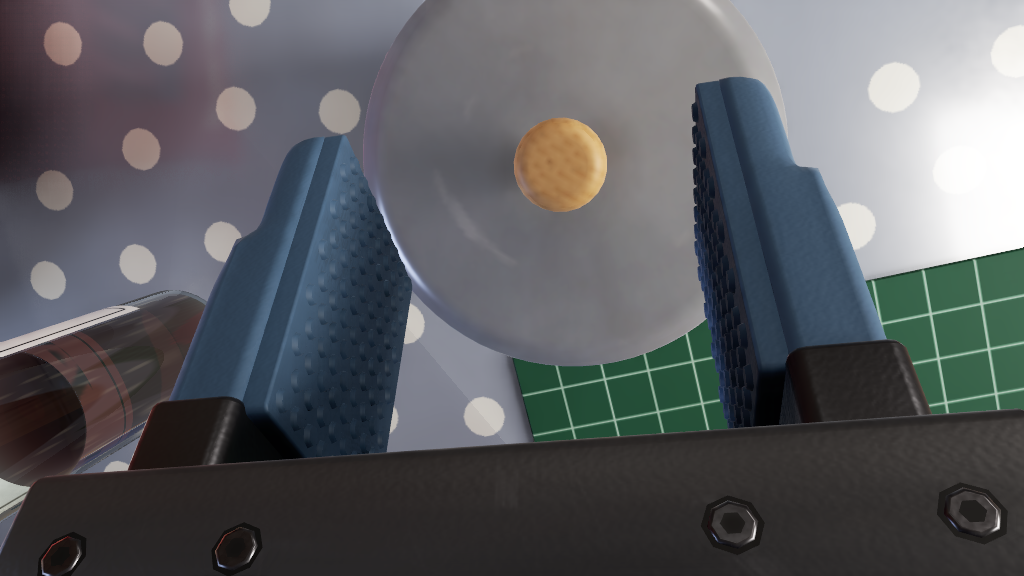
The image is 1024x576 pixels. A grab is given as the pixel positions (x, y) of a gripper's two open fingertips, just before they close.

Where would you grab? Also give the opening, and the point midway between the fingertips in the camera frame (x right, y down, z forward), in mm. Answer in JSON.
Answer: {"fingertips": [[541, 73], [588, 250]], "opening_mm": 44, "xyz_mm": [13, -30, 182]}

